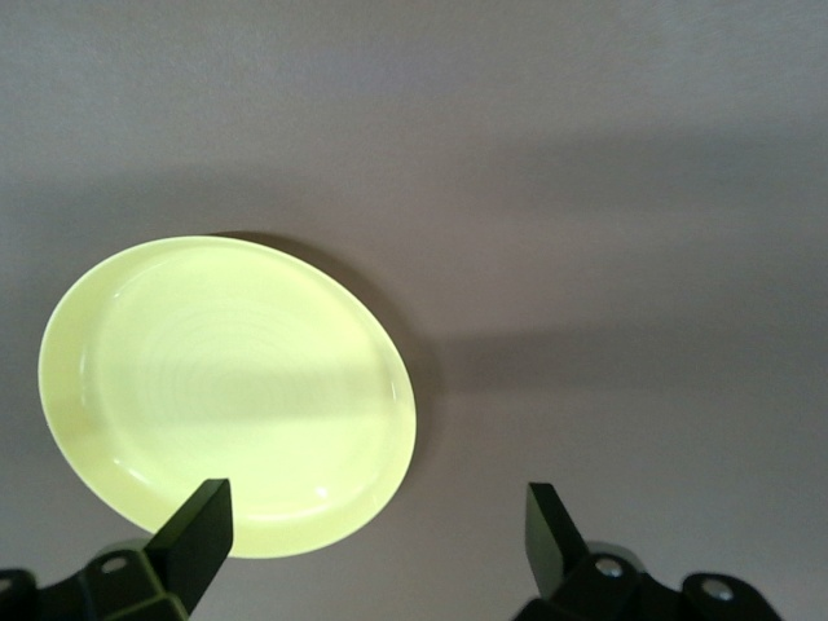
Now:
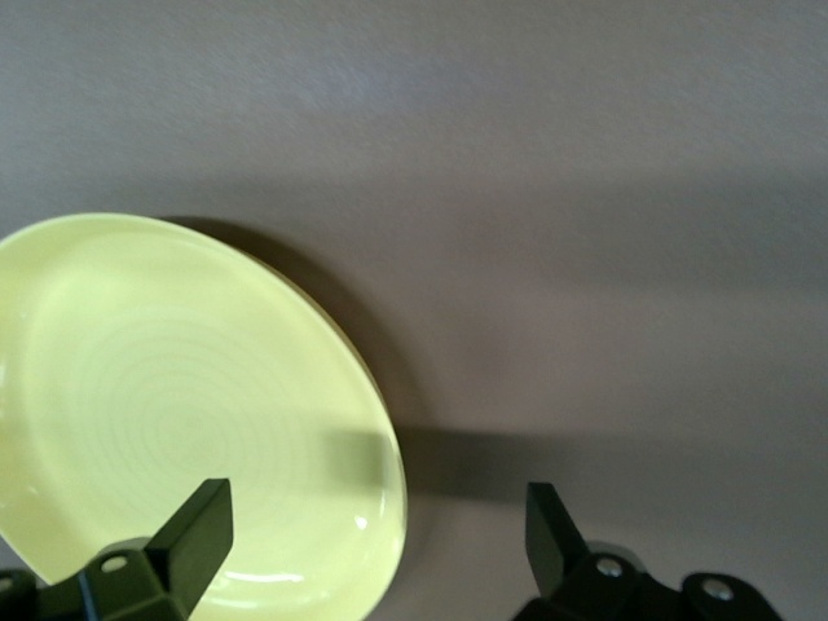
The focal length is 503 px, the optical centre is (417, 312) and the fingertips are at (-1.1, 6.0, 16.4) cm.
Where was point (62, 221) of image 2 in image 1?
[129, 251]
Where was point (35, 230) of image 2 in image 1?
[108, 262]
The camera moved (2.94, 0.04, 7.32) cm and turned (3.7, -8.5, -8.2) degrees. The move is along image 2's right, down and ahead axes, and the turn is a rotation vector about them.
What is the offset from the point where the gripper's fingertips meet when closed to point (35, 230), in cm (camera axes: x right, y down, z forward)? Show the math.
Same point in image 1: (108, 262)
Lens distortion: small
Without the rotation = (108, 262) rotated by (-3.7, 8.5, 8.2) degrees = (211, 262)
Disparity in x = 211 - 35 = 176 px
Pixels from centre = 211 - 417 = -206 px
Depth = (focal length * move right - pixels from centre * move ahead) / disparity = (503 * 2.94 - (-206) * 7.32) / 176 = (1478.82 - (-1507.92)) / 176 = 2986.74 / 176 = 17.0 cm
Right of the camera: about -13.1 cm
Down from the camera: about -2.8 cm
From the fingertips = (right, down, depth) - fingertips = (-13.1, -2.8, 17.0) - (-1.1, 6.0, 16.4) = (-12.0, -8.8, 0.6) cm
Between the fingers? no
